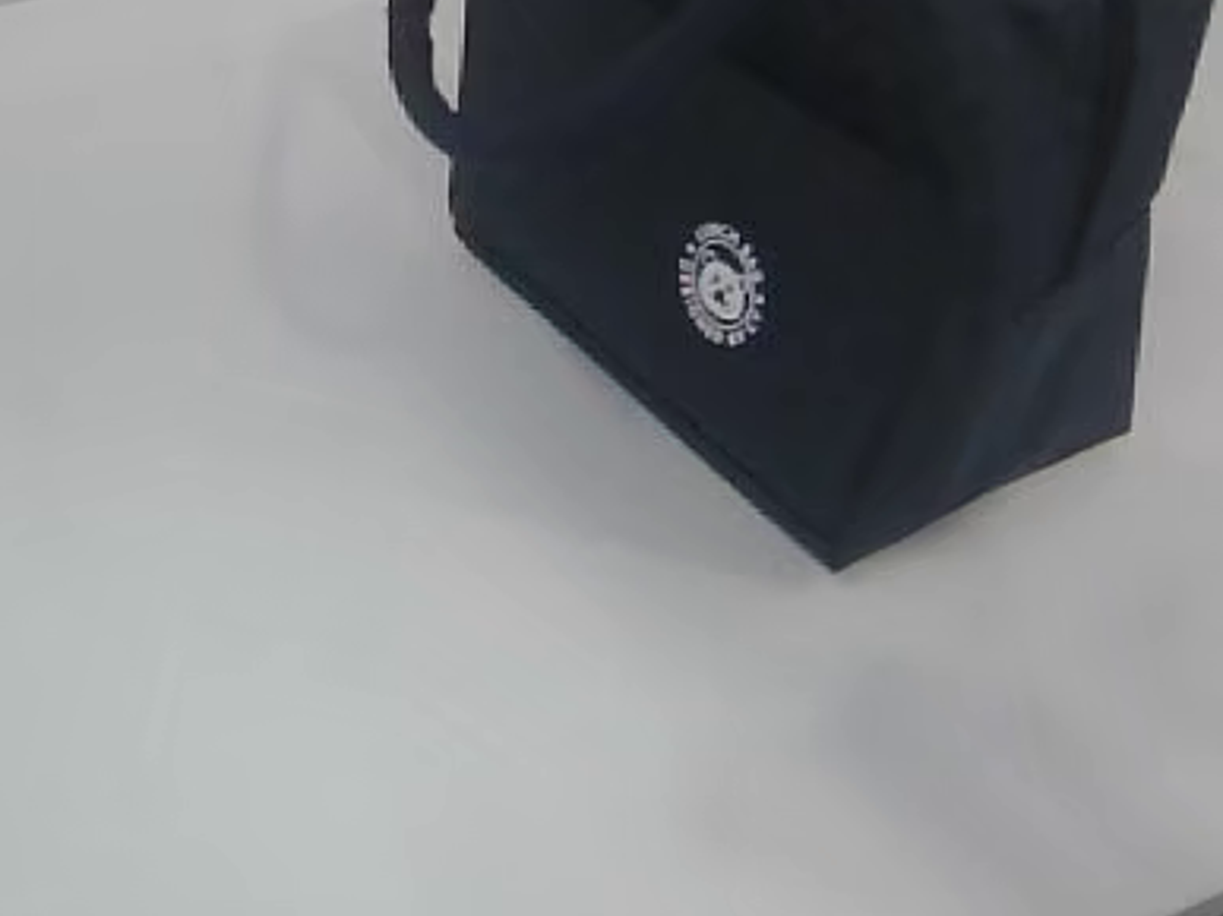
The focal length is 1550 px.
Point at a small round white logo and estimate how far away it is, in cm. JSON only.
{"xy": [722, 285], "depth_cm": 43.9}
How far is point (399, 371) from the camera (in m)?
0.53
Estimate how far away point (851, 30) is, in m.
0.36
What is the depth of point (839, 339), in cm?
41.1
